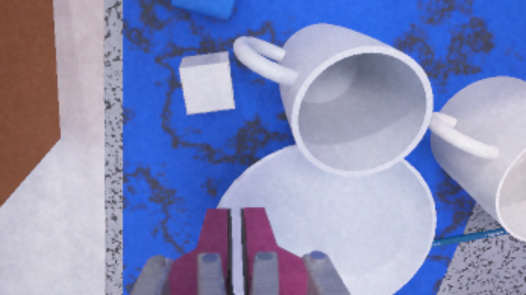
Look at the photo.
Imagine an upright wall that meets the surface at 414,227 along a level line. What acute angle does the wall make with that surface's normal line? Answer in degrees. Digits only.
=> 54
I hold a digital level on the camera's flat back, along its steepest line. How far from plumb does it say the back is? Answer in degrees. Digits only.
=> 62
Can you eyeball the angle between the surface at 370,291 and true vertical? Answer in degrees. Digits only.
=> 32
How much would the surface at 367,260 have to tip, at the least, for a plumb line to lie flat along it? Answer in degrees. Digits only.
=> 50
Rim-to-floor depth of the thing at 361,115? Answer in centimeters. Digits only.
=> 10.2
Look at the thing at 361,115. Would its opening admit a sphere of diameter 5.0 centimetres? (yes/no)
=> Yes.
